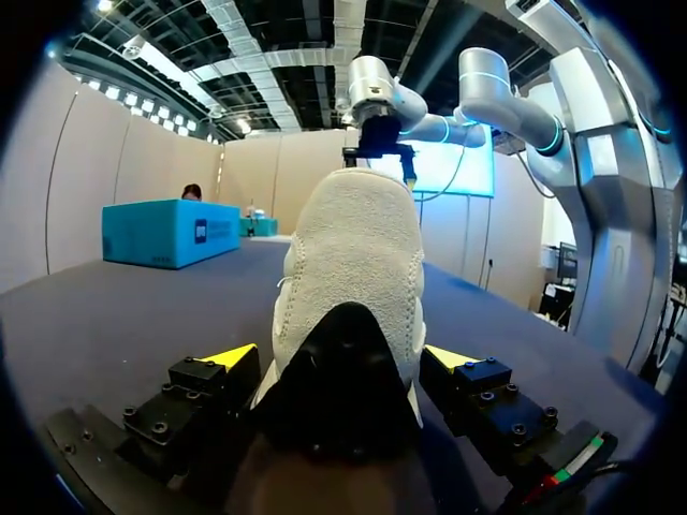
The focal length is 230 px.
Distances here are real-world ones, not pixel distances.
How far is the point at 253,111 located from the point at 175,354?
6312 millimetres

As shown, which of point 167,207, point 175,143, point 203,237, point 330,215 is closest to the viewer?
point 330,215

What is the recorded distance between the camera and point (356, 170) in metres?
0.074

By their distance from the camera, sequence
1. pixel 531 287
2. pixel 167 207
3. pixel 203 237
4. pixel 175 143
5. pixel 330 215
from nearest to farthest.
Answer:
pixel 330 215, pixel 167 207, pixel 203 237, pixel 175 143, pixel 531 287

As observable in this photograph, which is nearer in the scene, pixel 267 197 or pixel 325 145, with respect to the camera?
pixel 325 145

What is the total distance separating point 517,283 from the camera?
6.911 feet

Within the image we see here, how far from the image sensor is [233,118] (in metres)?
4.631

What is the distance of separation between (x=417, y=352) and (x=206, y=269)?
1.428 feet

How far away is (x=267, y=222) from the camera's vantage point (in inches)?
72.14

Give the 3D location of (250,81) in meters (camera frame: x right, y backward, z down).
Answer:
(-2.053, -3.591, -4.111)

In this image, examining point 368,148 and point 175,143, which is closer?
point 368,148

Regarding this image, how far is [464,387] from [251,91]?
19.677 ft

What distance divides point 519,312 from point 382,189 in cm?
36.3

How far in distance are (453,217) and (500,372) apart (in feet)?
7.704

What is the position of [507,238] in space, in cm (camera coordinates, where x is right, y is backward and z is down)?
(186.6, -205.6, -27.1)

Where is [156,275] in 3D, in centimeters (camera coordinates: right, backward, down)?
(-33.8, -31.2, 2.3)

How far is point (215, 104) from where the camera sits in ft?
12.948

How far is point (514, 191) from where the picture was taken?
1.952m

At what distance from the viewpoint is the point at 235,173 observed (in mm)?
2384

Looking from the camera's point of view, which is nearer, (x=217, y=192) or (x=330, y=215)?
(x=330, y=215)

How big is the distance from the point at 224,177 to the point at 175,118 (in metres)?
3.826

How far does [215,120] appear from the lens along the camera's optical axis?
14.982 ft

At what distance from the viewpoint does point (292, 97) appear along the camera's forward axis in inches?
170.93
